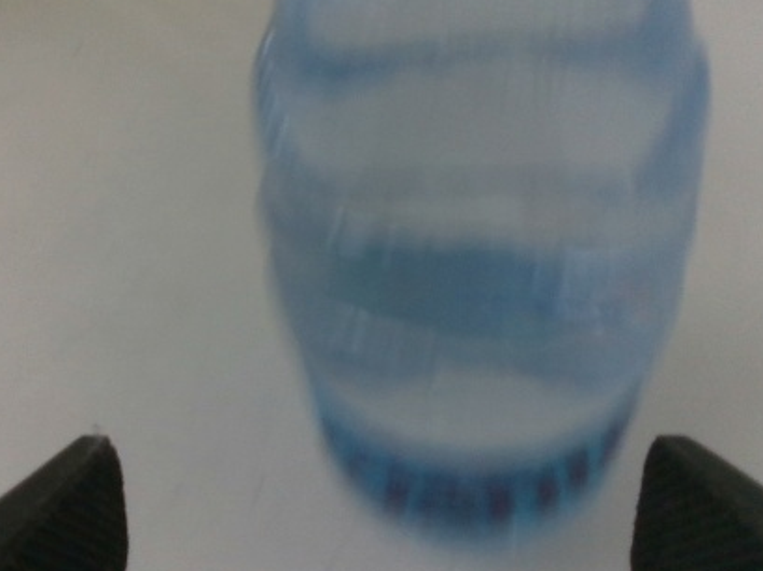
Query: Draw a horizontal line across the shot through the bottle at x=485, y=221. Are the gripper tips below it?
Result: yes
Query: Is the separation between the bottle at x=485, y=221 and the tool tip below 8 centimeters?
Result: no
